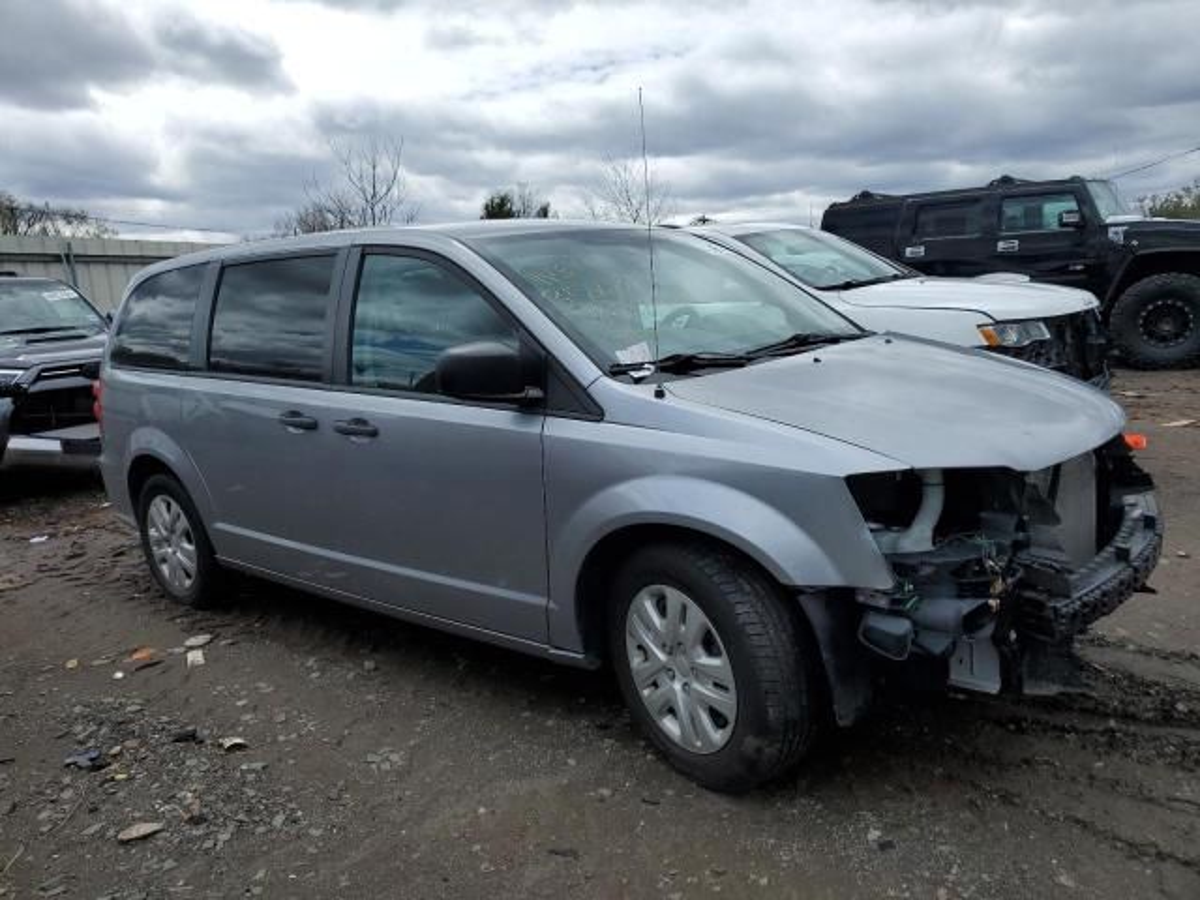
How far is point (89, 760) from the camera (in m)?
3.564
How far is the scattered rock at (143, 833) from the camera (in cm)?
308.2
